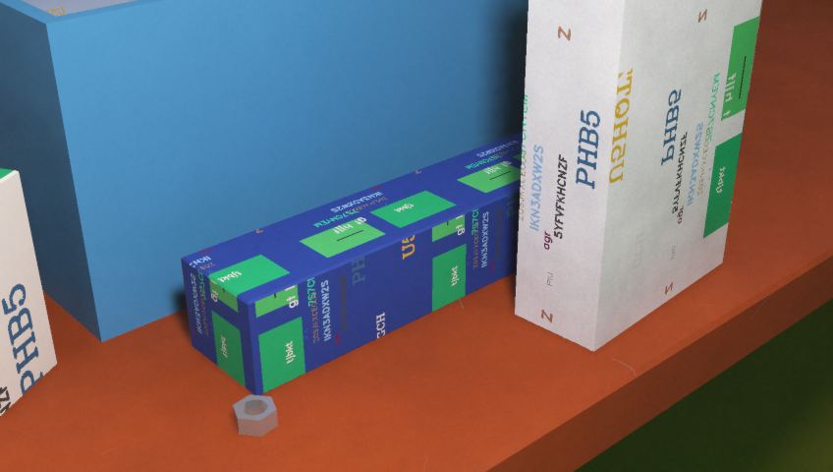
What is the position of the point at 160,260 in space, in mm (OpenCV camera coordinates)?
(-96, 9, 389)

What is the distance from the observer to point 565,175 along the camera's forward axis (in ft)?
1.168

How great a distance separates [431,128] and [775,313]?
166 millimetres

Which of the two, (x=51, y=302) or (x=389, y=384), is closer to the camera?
(x=389, y=384)

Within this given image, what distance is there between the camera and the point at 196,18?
14.32 inches

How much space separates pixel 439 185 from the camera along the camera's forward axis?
414 mm

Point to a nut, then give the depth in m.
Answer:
(254, 415), 0.333 m

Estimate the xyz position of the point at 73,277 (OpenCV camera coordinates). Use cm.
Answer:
(-12.7, 1.5, 38.5)

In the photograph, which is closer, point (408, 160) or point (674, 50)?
point (674, 50)

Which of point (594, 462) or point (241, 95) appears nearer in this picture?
point (241, 95)

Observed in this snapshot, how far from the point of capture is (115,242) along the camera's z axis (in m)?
0.373

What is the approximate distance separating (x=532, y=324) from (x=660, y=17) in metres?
0.124

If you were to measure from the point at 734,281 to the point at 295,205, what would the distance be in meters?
0.181

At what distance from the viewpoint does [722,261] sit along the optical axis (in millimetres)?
432

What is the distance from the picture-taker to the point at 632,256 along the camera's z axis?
372mm

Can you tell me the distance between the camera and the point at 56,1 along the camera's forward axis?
0.557 m

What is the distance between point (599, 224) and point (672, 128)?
0.045 metres

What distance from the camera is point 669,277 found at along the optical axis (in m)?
0.400
